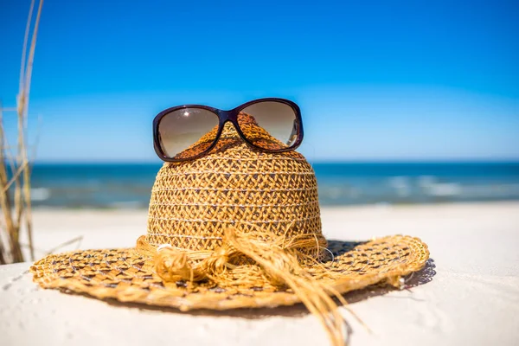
> need distance the spot at pixel (220, 150) to the sunglasses at (210, 125)
Approximately 1.2 inches
> Could you estimate how far the sunglasses is from the camera?
Approximately 19.1 inches
> does the camera sit more than 15 inches from the sunglasses lens at (187, 132)
Yes or no?
Yes
> Can you tell how far the sunglasses frame is from the camera?
Approximately 18.3 inches
> For this image, determine the depth of the hat crown.
Approximately 17.6 inches
> Estimate the camera's range to the spot at pixel (167, 118).
Approximately 19.0 inches
